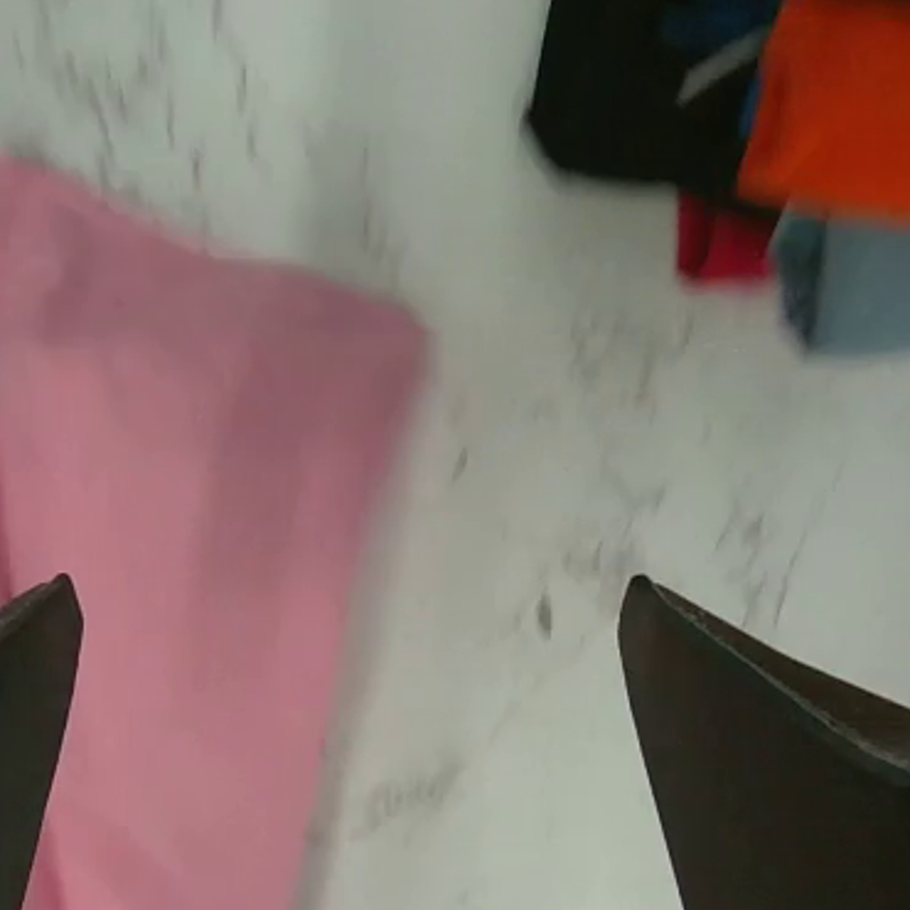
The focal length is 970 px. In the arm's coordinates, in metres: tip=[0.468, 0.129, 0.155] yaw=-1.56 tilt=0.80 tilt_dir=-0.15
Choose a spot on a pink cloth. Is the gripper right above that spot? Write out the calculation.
Pink cloth: pixel (158, 421)
Spot straight below the gripper: (275, 510)
Gap right in the image ≈ -0.033 m
Gap up in the image ≈ 0.026 m
Image right, in the arm's axes = (cos(yaw), sin(yaw)) = (cos(-1.56), sin(-1.56)) = (0.011, -1.000)
Image up, in the arm's axes = (-sin(yaw), cos(yaw)) = (1.000, 0.011)
Move = gap right · image right + gap up · image up = -0.033 · (0.011, -1.000) + 0.026 · (1.000, 0.011) = (0.026, 0.033) m
Target = tip + move = (0.468, 0.129) + (0.026, 0.033) = (0.494, 0.162) m
Length of the move = √(0.026² + 0.033²) = 0.042 m
Lined up (within 0.02 m)? 0.042 ≥ 0.02, so no
